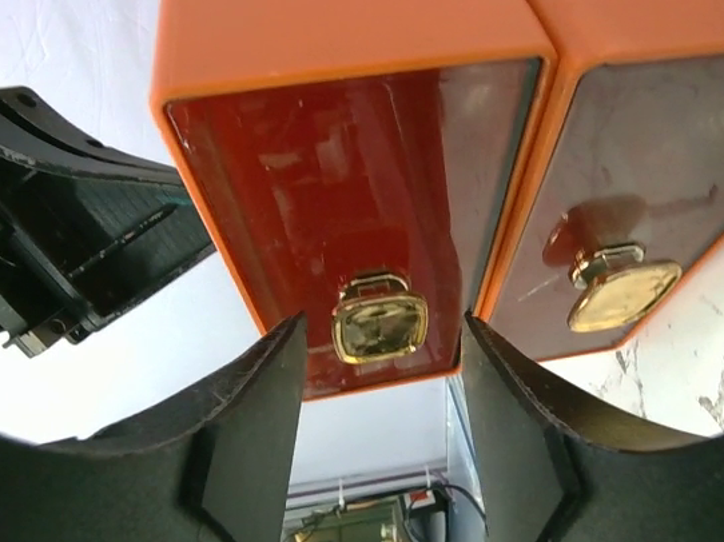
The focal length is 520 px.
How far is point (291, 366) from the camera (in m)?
0.124
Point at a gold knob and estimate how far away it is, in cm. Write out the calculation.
Position in the image: (380, 317)
Endpoints: (333, 323), (427, 309)
Size in the image = sqrt((427 - 333)**2 + (323 - 309)**2) = 95 px
True size ~ 2.7 cm
Distance from the camera = focal length * true size / size in the image = 520 * 2.7 / 95 = 14.8 cm
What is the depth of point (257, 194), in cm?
10.9
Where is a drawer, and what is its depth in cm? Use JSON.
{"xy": [684, 98], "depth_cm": 10.3}
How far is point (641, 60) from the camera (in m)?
0.092
